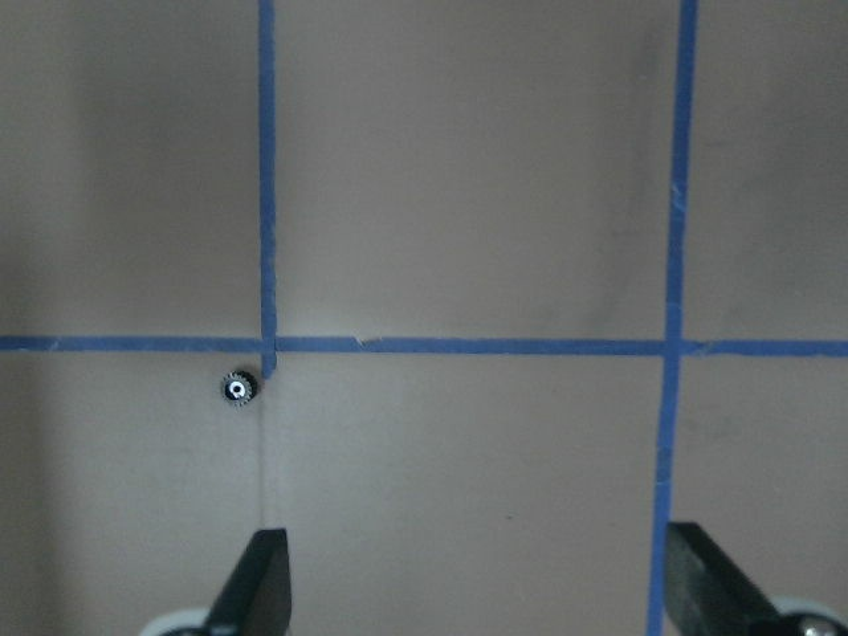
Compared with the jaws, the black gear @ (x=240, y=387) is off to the left.
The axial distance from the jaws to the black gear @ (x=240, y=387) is 0.223 m.
